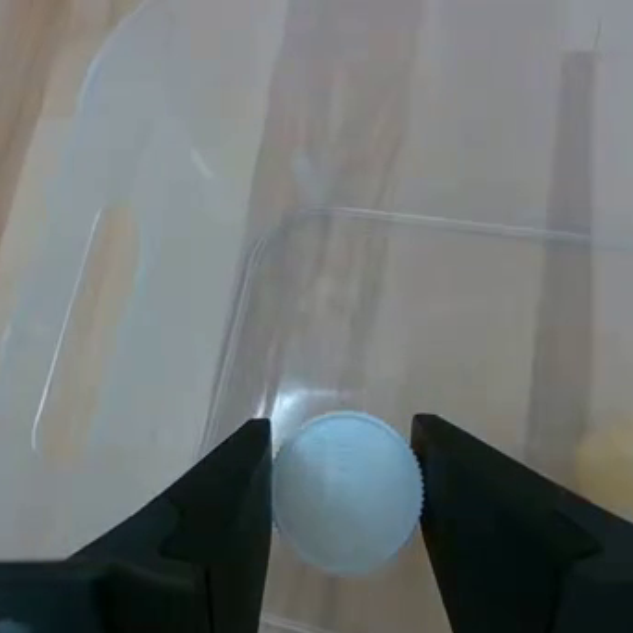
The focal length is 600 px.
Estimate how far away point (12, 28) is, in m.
0.234
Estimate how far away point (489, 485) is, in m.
0.075
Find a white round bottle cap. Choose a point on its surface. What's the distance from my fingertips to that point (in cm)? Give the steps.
Where the fingertips would meet: pixel (340, 444), depth ≈ 11.0 cm
White round bottle cap: pixel (347, 482), depth ≈ 9.8 cm
Ahead = object depth - fingertip depth = 9.8 - 11.0 = -1.2 cm
Right of the fingertips ≈ 0.0 cm
Down from the fingertips ≈ 0.4 cm
Straight-line distance = √(ahead² + right² + down²) = √((-1.2)² + 0.0² + 0.4²) = 1.3 cm
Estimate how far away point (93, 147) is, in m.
0.212
